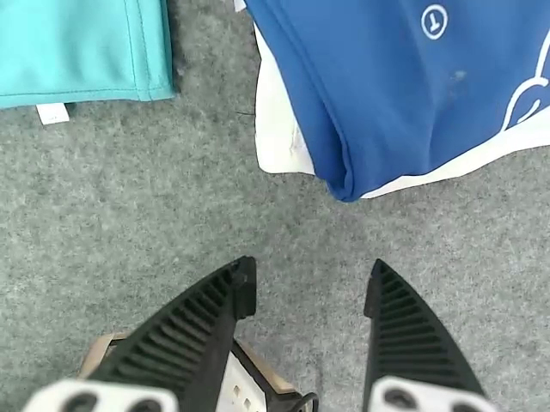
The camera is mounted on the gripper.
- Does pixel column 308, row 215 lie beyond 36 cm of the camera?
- Nope
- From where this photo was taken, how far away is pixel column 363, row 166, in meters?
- The depth is 0.138 m.
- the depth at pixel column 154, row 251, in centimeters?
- It's 22.6 cm away.
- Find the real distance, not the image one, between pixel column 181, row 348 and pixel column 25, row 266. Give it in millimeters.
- They're about 177 mm apart.
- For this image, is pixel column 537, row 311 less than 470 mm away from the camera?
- Yep
